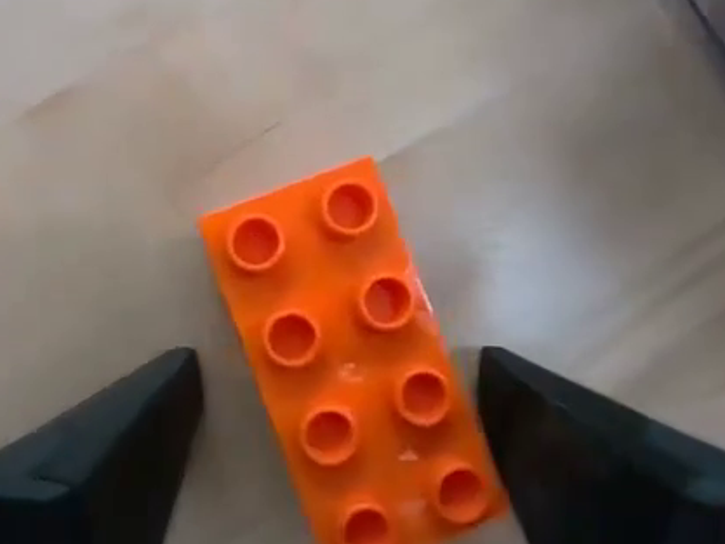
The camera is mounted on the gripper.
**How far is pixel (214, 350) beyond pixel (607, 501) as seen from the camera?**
26 mm

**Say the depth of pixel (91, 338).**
96 mm

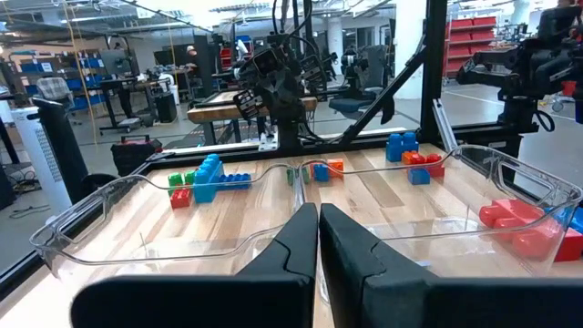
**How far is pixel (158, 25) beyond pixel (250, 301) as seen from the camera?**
4724 mm

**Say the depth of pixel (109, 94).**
5003 mm

